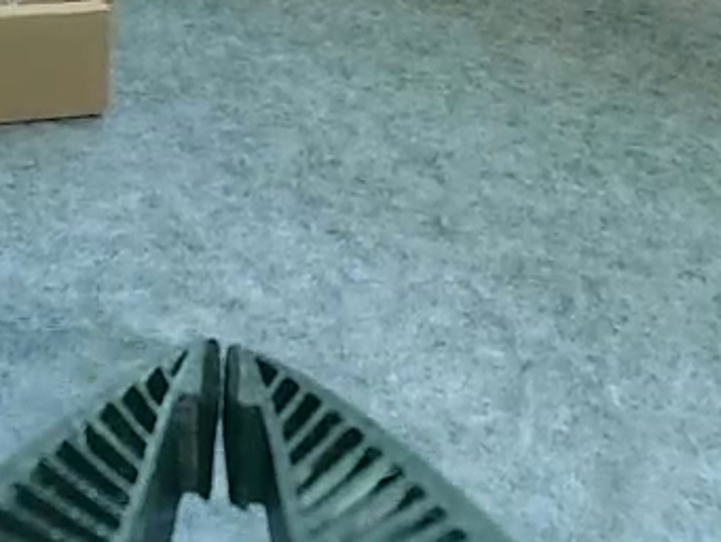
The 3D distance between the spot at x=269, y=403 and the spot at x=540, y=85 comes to 25.2 centimetres.
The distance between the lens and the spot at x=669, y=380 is 26.2 centimetres.
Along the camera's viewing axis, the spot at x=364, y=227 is 27.8 centimetres out.
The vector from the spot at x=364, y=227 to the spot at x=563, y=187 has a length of 7.0 centimetres.
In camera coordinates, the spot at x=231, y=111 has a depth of 30.2 centimetres.
